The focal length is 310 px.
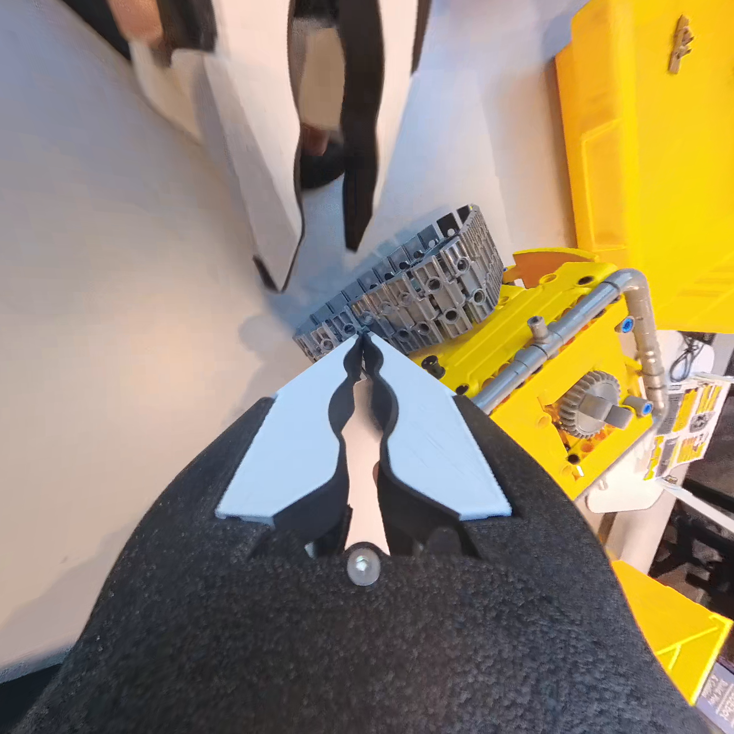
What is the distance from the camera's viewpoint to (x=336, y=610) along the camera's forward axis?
4.7 centimetres

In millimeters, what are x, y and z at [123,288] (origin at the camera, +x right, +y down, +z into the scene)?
(-121, -39, 153)

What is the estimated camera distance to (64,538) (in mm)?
167

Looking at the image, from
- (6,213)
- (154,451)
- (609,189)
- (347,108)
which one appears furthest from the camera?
(609,189)

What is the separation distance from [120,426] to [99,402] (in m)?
0.016

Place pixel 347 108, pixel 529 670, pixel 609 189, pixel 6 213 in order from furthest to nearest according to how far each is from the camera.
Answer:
pixel 609 189
pixel 6 213
pixel 347 108
pixel 529 670

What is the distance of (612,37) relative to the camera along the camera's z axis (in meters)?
0.172

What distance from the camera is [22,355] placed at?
0.144 meters

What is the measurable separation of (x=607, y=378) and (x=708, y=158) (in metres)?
0.357

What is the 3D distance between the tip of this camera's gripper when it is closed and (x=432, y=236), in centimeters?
6.5

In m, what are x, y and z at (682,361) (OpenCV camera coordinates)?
(0.372, -0.006, 0.362)

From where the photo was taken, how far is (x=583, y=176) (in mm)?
217

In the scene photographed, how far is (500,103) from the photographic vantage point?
0.208 metres

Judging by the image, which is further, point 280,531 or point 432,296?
point 432,296

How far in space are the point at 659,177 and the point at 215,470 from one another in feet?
1.360

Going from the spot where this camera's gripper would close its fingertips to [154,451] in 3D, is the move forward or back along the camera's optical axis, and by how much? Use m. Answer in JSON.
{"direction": "forward", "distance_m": 0.022}

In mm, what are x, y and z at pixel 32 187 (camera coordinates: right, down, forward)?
(-145, -78, 133)

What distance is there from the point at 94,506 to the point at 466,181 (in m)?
0.302

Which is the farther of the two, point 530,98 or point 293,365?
point 530,98

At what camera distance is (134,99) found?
139 mm

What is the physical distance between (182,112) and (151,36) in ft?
0.051

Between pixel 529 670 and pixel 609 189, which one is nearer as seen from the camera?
pixel 529 670

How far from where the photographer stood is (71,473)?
0.162 meters

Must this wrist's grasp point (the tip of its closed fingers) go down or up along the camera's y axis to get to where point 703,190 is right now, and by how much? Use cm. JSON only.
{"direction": "up", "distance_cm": 16.2}

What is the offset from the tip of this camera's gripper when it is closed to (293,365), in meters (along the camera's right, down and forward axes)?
(-0.047, 0.014, 0.042)

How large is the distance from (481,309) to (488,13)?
205 millimetres

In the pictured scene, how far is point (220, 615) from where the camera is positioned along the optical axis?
1.80 inches
